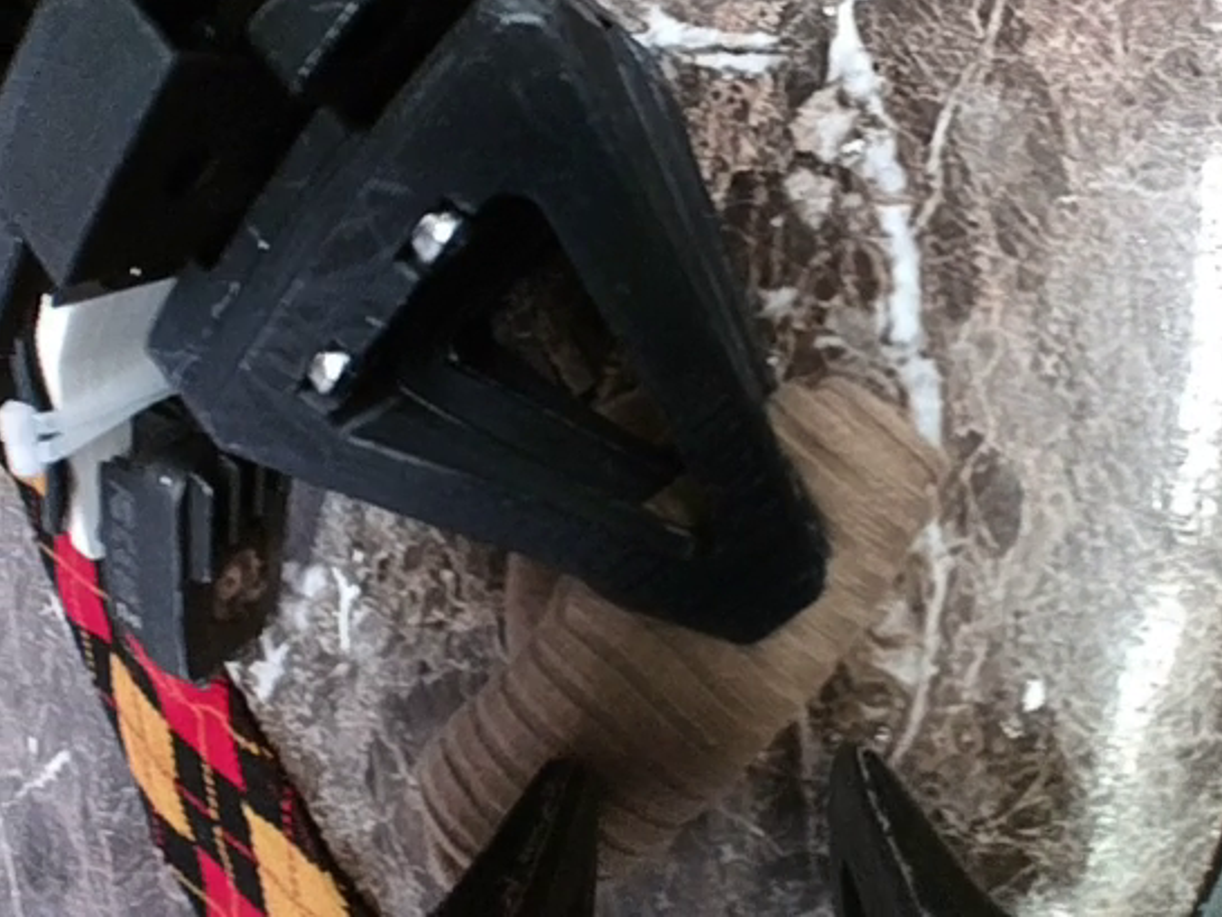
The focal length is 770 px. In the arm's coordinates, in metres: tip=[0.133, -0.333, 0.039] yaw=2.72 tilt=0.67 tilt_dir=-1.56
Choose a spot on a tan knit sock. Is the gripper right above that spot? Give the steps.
Tan knit sock: pixel (664, 709)
Spot straight below the gripper: (728, 772)
Gap right in the image: about -0.008 m
Gap up in the image: about 0.010 m
Image right, in the arm's axes = (cos(yaw), sin(yaw)) = (cos(2.72), sin(2.72)) = (-0.912, 0.409)
Image up, in the arm's axes = (-sin(yaw), cos(yaw)) = (-0.409, -0.912)
Move = gap right * image right + gap up * image up = -0.008 * (-0.912, 0.409) + 0.010 * (-0.409, -0.912) = (0.003, -0.012) m
New position = tip + move = (0.133, -0.333) + (0.003, -0.012) = (0.136, -0.345) m
Distance to move = sqrt(0.003^2 + (-0.012)^2) = 0.012 m
Lined up (within 0.02 m)? 0.012 < 0.02, so yes
